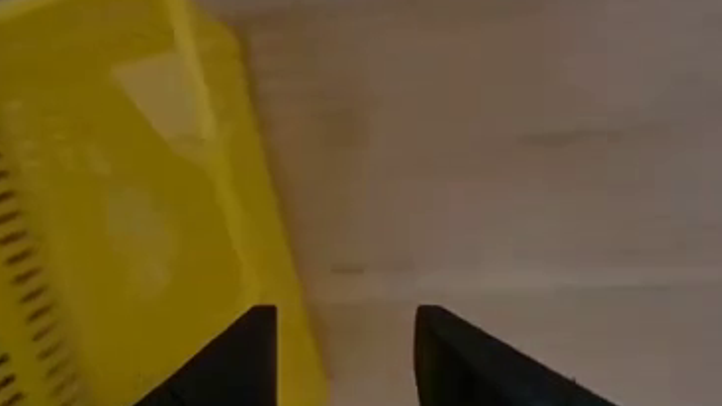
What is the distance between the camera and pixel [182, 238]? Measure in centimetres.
21.2 cm.
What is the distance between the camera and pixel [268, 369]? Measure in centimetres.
8.7 cm.
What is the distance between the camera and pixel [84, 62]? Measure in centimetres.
19.0 cm.
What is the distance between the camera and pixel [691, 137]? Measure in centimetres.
18.0 cm.
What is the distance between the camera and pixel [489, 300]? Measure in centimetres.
20.2 cm.
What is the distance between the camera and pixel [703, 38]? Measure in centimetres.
17.2 cm.
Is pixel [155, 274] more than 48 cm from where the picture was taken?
No.
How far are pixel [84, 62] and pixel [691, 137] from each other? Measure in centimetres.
17.4 cm.
